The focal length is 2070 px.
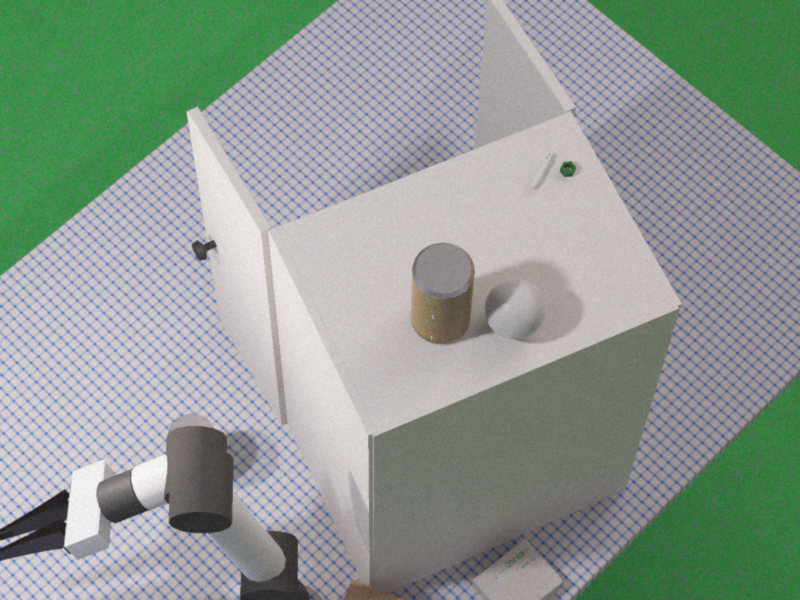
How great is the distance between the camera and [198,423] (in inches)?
106.06

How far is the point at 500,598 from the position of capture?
8.863 feet

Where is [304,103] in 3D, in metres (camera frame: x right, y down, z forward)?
(-0.141, -0.290, 3.062)

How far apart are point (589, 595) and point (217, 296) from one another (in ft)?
3.300

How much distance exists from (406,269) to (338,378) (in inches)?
5.86

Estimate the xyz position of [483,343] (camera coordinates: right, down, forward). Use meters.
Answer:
(0.092, 0.048, 2.274)

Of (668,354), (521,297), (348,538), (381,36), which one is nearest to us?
(521,297)

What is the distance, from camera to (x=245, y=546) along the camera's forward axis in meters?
2.419

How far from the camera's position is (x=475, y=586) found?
2.722 metres

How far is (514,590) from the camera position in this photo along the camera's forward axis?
106.55 inches

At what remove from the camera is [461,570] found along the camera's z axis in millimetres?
2746

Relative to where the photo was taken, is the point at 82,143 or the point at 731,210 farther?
the point at 82,143

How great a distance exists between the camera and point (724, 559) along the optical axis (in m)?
3.518

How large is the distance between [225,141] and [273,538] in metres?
0.723

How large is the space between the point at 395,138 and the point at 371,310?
2.583 ft

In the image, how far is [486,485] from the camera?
252.9cm

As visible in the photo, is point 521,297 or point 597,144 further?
point 597,144
